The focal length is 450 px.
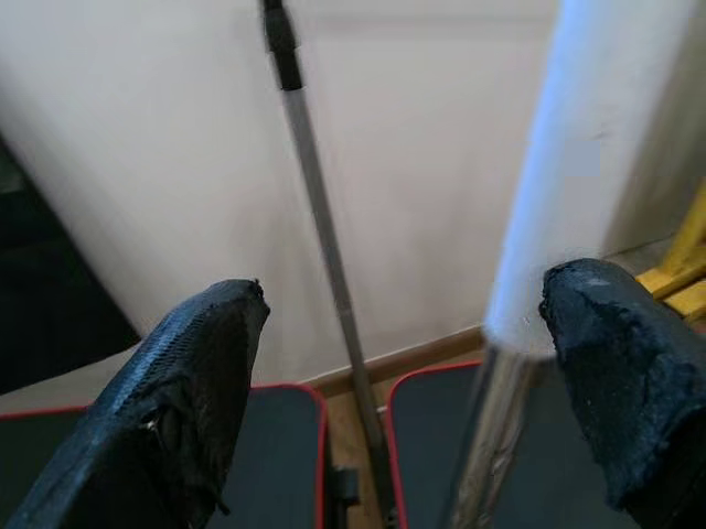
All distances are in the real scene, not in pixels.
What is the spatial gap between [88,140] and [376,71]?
0.31m

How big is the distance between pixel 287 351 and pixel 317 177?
0.45 m

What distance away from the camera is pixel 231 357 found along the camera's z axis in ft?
0.27

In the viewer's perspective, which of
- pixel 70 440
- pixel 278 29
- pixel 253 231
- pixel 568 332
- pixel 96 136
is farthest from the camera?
pixel 253 231

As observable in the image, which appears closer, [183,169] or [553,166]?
[553,166]

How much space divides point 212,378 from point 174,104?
461mm

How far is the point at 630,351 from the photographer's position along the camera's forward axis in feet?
0.22

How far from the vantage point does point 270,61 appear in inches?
17.86

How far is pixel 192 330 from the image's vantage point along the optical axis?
7.3 centimetres

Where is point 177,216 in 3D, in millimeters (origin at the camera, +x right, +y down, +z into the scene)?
(-221, -51, 552)

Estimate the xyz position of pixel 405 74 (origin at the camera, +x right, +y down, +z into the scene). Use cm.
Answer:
(5.7, -20.6, 50.3)

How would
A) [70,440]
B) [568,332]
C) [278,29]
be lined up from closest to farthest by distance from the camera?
[70,440]
[568,332]
[278,29]

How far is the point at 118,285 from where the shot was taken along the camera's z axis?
58.5 centimetres

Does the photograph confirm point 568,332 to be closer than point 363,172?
Yes

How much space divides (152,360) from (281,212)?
0.53 m

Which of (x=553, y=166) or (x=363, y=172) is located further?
(x=363, y=172)

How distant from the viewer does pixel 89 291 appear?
52.7 centimetres

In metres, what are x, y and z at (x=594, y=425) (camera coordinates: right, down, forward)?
(0.042, 0.030, 0.078)

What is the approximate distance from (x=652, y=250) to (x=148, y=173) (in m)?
0.98

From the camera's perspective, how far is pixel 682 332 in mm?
66

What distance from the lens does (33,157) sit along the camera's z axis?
454mm

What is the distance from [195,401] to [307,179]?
38.7cm

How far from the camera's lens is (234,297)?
0.09 metres
